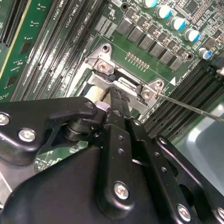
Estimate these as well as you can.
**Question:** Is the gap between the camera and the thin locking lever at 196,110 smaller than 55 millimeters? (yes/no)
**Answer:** no

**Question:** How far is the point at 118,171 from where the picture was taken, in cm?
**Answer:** Close to 6.9 centimeters.

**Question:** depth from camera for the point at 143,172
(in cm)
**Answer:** About 8.8 centimeters.

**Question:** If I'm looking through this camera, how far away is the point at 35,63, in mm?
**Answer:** Around 147 millimeters.

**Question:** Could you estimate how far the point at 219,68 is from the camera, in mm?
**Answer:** About 142 millimeters from the camera.

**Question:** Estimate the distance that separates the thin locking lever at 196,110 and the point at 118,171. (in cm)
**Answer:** Roughly 7.9 centimeters.

